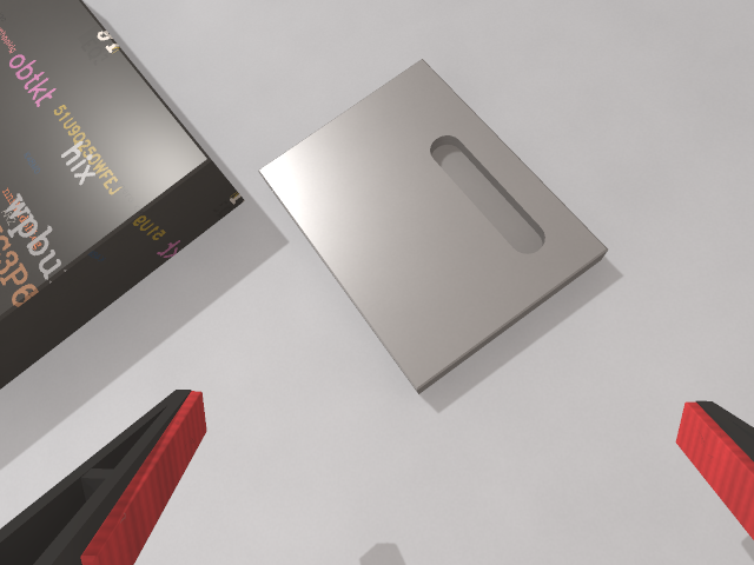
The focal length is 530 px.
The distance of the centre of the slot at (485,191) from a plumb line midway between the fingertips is 6.8cm.
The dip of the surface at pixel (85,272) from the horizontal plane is 90 deg.
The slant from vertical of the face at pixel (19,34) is 90 deg.
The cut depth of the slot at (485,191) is 0.5cm.
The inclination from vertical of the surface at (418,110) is 90 deg.
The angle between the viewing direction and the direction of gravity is 20 deg.
